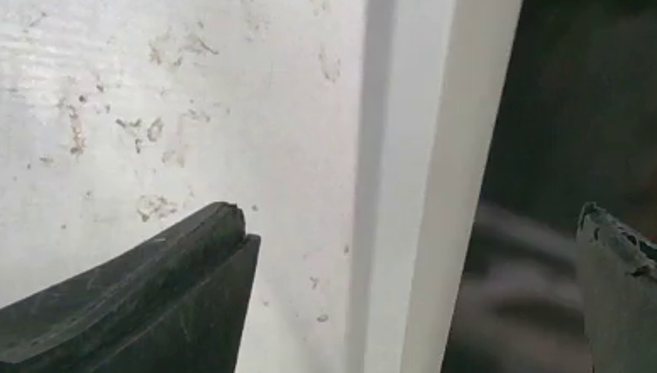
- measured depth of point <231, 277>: 5 in.
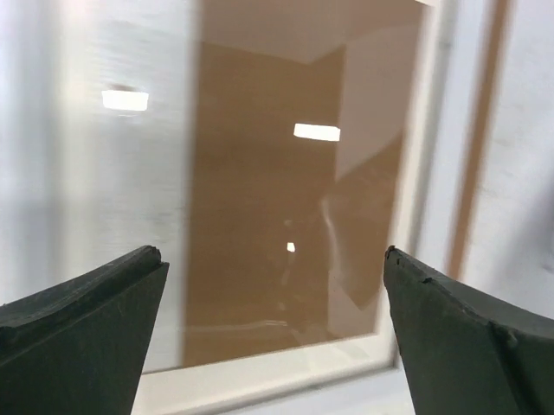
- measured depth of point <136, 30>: 9 in.
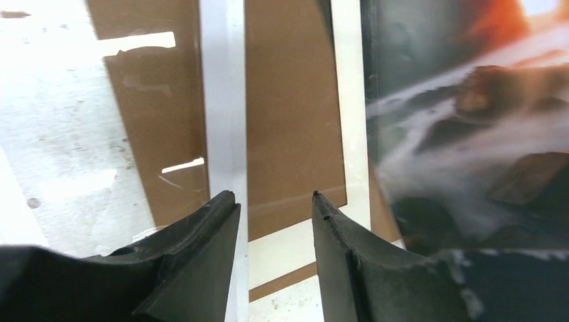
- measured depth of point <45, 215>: 7 in.
